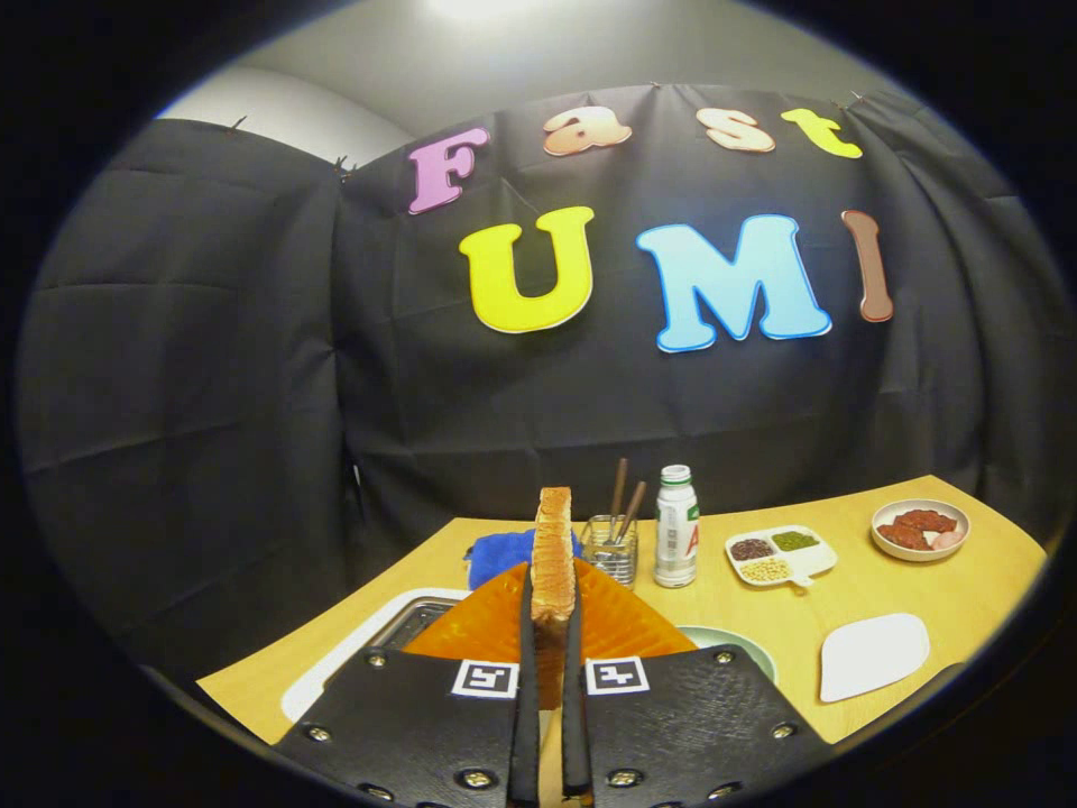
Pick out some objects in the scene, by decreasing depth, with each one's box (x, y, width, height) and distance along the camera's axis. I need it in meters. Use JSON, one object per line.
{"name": "yellow letter U", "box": [459, 206, 134, 127], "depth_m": 0.775}
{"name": "blue letter M", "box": [636, 215, 195, 137], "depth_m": 0.635}
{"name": "blue cloth", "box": [468, 530, 114, 60], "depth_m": 0.512}
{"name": "white bottle", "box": [653, 465, 47, 123], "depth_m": 0.442}
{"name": "white divided dish", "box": [724, 524, 114, 63], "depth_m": 0.409}

